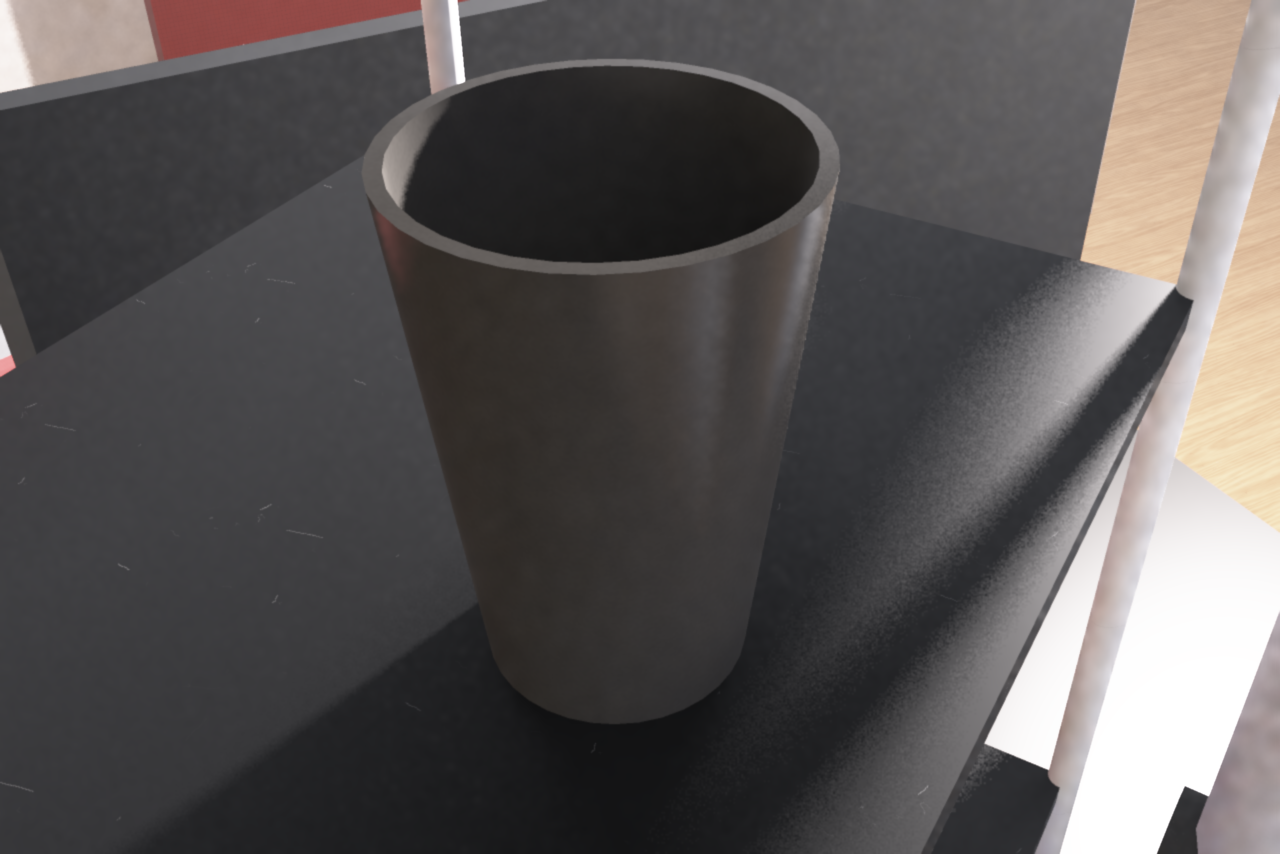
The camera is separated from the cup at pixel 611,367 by 190 millimeters.
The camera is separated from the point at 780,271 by 192 millimeters.
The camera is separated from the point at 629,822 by 232 millimeters.
